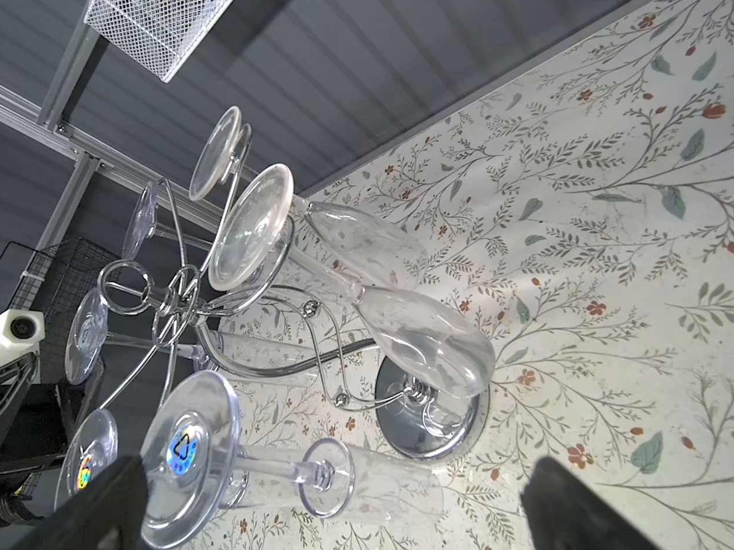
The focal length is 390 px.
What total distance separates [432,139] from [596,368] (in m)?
0.399

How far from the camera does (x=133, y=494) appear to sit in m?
0.088

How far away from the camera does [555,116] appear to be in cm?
49.8

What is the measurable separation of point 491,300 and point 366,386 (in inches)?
8.03

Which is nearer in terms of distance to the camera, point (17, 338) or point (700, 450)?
point (700, 450)

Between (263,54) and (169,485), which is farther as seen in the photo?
(263,54)

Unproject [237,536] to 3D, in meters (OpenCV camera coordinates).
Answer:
(-0.206, 0.384, 0.617)

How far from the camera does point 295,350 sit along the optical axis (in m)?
0.666

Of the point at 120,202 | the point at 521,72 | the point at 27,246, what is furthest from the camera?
the point at 120,202

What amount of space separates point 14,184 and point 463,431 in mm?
884

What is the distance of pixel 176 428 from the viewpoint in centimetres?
19.8

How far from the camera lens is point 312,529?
0.527 m

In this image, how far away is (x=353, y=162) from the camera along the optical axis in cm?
80.7

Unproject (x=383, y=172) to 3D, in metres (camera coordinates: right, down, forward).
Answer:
(0.027, -0.171, 0.690)

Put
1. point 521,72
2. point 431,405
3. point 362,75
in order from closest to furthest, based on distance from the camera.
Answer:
1. point 431,405
2. point 521,72
3. point 362,75

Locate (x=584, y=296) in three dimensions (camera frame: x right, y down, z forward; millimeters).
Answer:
(212, 18, 406)

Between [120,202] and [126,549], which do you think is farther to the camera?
[120,202]

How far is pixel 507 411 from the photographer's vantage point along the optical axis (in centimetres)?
41.7

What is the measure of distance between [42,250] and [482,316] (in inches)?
30.79

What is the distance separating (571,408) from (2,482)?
0.491 meters

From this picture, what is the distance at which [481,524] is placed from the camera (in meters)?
0.397

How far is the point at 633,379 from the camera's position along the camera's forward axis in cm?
35.8

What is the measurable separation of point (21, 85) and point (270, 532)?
2.820ft
